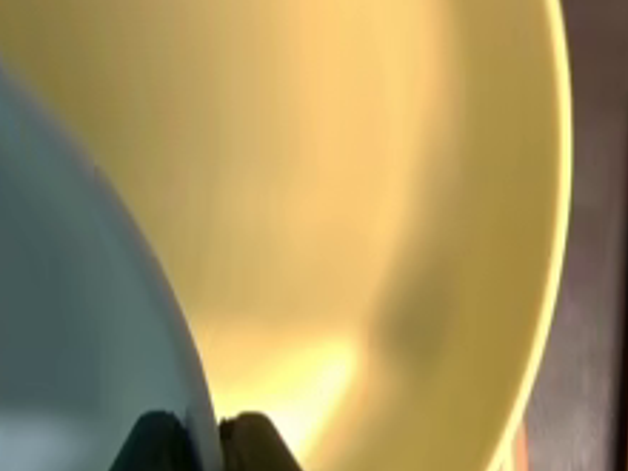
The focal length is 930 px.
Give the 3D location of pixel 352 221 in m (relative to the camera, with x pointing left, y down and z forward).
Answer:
(-0.005, -0.002, 0.132)

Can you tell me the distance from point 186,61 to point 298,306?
0.124 feet

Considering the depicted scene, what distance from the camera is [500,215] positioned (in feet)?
0.413

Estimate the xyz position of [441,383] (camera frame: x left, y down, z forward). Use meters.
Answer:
(-0.016, 0.020, 0.131)

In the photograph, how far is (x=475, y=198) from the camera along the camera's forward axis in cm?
12.7

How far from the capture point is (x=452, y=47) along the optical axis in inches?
4.90

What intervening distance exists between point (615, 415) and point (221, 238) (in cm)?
6.3

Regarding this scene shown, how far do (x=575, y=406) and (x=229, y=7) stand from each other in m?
0.076

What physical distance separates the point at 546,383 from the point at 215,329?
49mm

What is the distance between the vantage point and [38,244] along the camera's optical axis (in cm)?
11.9

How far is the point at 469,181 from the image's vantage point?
127 millimetres

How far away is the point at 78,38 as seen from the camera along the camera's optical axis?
0.404 ft

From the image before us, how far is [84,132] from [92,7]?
0.68 inches

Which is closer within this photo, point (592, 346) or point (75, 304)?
point (75, 304)

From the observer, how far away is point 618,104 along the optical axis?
0.445 feet

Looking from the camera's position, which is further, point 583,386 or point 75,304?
point 583,386

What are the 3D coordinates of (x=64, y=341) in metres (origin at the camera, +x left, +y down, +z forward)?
(0.033, 0.014, 0.123)

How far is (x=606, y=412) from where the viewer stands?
0.144m

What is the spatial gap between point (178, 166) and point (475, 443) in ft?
0.176

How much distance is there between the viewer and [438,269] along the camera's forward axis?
130mm
